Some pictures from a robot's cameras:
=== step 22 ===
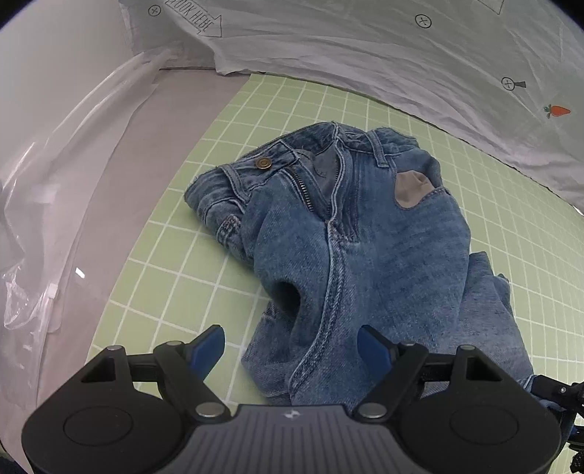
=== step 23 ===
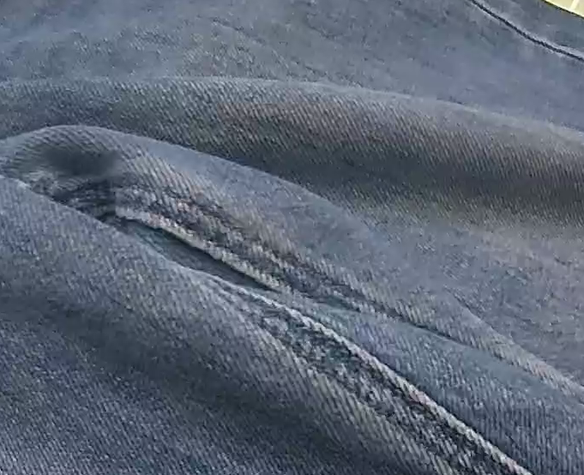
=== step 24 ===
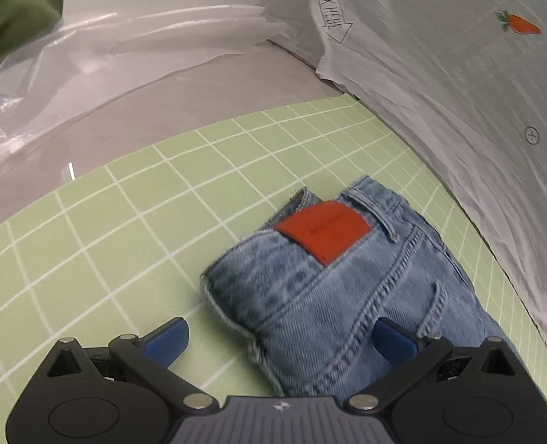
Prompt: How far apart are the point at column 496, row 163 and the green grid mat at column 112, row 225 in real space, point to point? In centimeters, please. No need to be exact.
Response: 49 cm

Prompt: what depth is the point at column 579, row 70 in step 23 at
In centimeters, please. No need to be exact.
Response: 27 cm

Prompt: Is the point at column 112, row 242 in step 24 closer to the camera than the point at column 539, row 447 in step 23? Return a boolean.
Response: false

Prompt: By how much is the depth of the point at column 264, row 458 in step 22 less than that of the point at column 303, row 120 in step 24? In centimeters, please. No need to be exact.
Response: 31 cm

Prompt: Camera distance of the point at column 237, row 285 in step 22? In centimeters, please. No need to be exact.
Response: 25 cm

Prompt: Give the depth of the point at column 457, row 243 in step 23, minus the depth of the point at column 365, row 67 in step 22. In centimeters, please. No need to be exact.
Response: -21 cm

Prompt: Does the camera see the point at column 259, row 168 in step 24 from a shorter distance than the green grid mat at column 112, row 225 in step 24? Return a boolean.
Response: false

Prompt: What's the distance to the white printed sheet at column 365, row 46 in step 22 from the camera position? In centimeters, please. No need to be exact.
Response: 38 cm

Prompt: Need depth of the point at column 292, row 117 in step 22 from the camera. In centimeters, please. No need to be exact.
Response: 38 cm

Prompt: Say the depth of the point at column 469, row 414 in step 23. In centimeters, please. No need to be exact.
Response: 13 cm

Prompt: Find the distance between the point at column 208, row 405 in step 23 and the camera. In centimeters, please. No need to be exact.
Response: 14 cm

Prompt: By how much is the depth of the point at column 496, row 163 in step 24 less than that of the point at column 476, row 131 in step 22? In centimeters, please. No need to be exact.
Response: 8 cm

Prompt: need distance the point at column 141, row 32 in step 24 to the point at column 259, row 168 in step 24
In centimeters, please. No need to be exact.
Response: 28 cm

